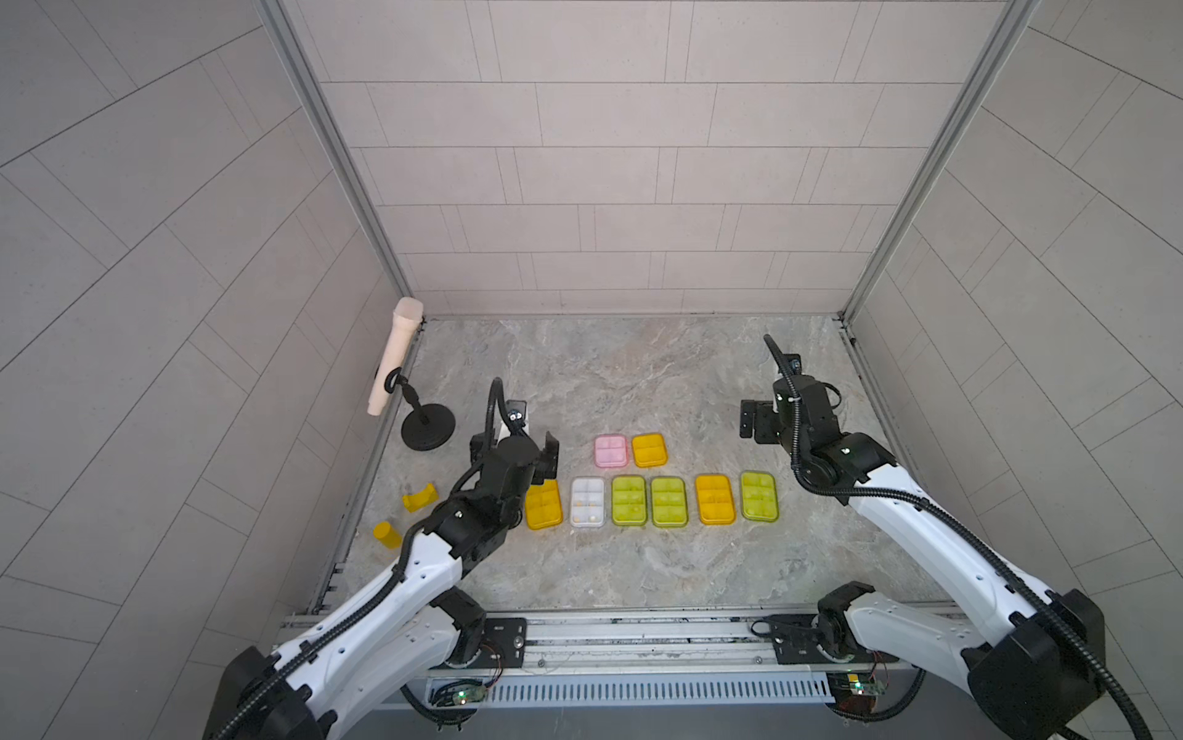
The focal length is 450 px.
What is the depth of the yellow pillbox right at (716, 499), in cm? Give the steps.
Actual size ≈ 10.2 cm
Opposite edges: (716, 473), (716, 525)
Size in pixels = 525 - 473 = 52 px
Distance from the camera = focal length · actual size / size in pixels = 450 · 10.2 / 52 = 88.3 cm
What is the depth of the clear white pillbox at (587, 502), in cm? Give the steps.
Actual size ≈ 10.0 cm
Opposite edges: (587, 476), (587, 528)
Size in pixels = 528 - 476 = 52 px
Distance from the camera = focal length · actual size / size in pixels = 450 · 10.0 / 52 = 86.5 cm
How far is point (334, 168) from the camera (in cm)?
90.9
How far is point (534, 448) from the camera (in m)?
0.614
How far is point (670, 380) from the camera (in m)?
1.100
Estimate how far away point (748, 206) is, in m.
1.026
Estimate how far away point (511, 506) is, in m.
0.610
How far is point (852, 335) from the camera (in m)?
1.246
